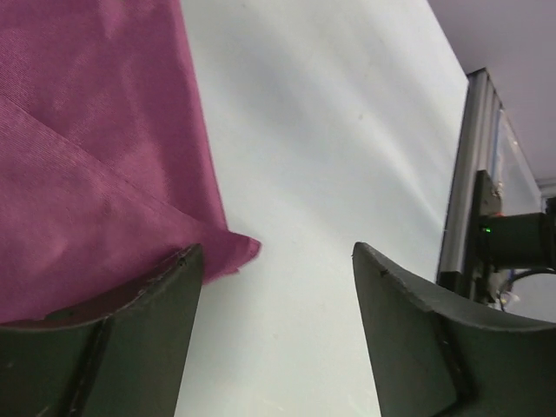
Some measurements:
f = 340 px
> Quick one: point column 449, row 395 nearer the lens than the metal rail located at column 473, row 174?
yes
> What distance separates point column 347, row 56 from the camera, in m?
I'd estimate 0.288 m.
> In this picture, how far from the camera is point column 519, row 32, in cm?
It's roughly 49.6 cm from the lens.
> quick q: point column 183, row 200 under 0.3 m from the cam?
yes
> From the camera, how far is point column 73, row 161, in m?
0.136 m or so.
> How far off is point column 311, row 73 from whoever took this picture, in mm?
Roughly 252 mm from the viewpoint.
